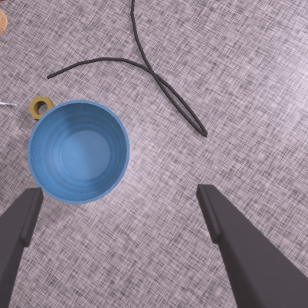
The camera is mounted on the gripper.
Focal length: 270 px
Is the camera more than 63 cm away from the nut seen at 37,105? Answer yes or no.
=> No
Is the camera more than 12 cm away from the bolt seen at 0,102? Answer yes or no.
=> Yes
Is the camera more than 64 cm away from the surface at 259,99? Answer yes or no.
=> No
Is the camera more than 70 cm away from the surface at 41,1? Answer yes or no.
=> No
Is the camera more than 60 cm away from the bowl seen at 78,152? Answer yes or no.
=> No
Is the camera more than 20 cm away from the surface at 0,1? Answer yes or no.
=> Yes
